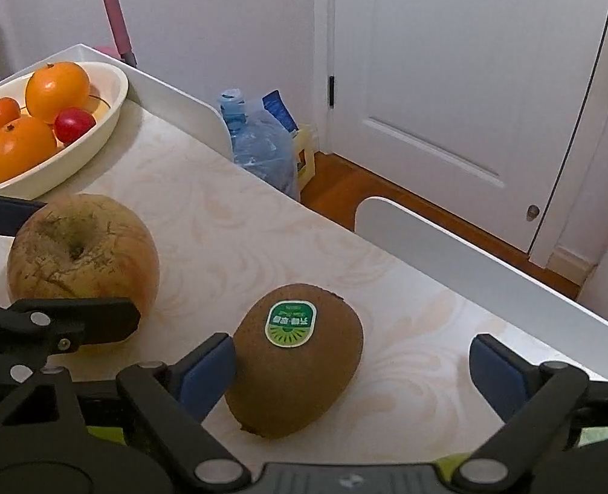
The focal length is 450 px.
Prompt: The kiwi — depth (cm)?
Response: 15.5 cm

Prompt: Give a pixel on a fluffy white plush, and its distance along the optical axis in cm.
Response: No fluffy white plush in view

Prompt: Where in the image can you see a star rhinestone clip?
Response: No star rhinestone clip in this image

